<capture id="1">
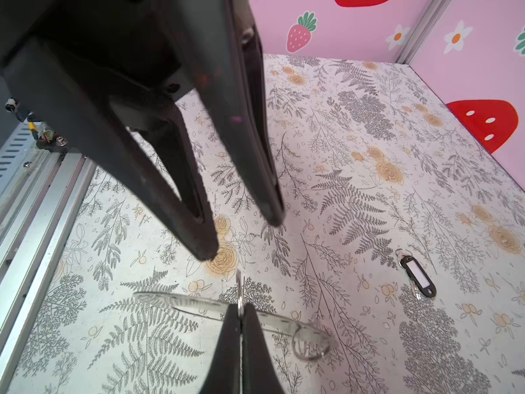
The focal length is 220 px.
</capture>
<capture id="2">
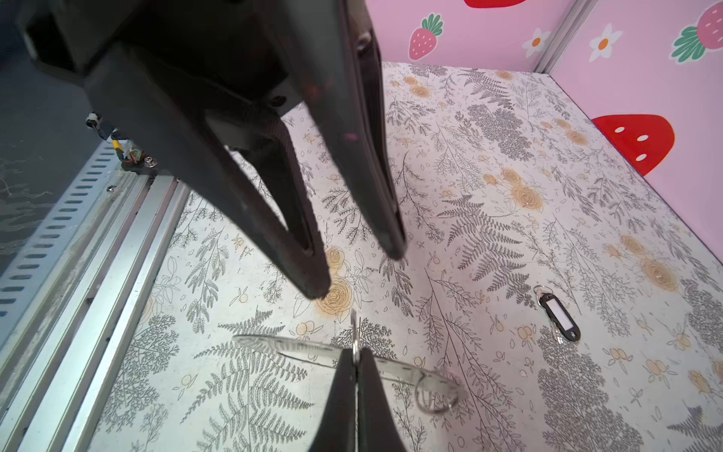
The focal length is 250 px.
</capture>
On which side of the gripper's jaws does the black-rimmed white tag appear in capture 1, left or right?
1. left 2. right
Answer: 2.
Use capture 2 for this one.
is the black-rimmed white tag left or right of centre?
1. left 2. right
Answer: 2.
